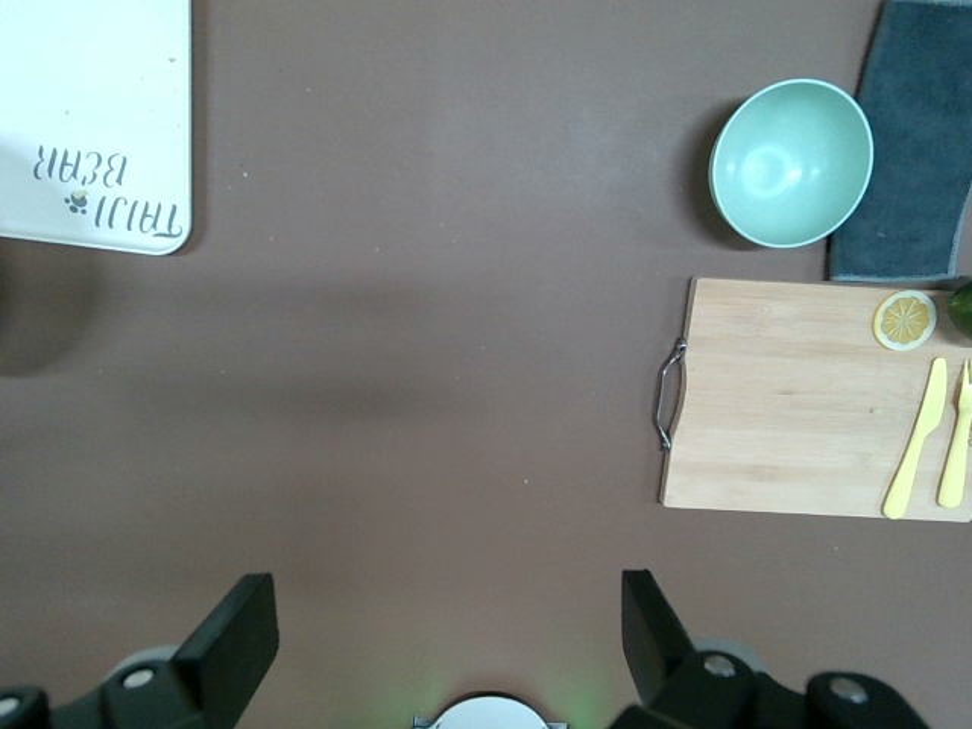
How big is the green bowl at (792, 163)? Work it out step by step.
Physical size ≈ 13.1 cm
Edge pixels: (738, 108), (846, 217)
Size in the image = √((846 - 738)² + (217 - 108)²) = 153 px
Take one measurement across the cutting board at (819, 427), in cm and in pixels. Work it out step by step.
Physical size ≈ 23.9 cm
Edge pixels: (815, 514), (827, 285)
Size in the image = √((827 - 815)² + (514 - 285)²) = 229 px
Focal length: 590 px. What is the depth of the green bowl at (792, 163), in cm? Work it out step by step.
Distance from the camera = focal length × physical size / size in the image = 590 × 13.1 / 153 = 50.5 cm
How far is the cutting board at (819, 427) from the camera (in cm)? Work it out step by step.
Distance from the camera = focal length × physical size / size in the image = 590 × 23.9 / 229 = 61.6 cm
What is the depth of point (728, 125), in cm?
47.8
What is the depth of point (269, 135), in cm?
52.4
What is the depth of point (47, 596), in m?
0.642
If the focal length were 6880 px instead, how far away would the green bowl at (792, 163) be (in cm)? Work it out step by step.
Distance from the camera = focal length × physical size / size in the image = 6880 × 13.1 / 153 = 589.1 cm
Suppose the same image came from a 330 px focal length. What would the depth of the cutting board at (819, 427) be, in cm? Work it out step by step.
Distance from the camera = focal length × physical size / size in the image = 330 × 23.9 / 229 = 34.4 cm
